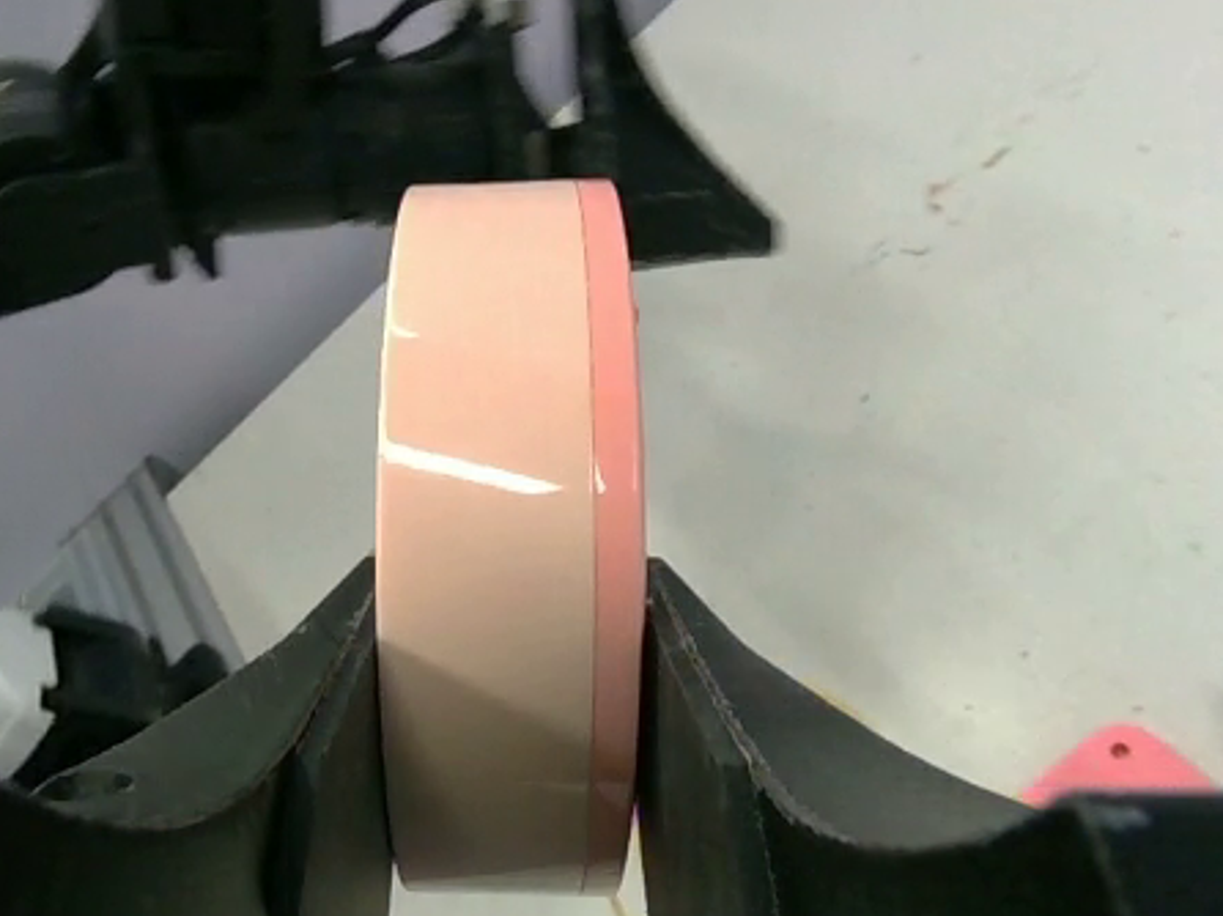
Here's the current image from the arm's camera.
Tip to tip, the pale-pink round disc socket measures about 8.0 cm.
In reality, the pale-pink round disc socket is 2.7 cm wide.
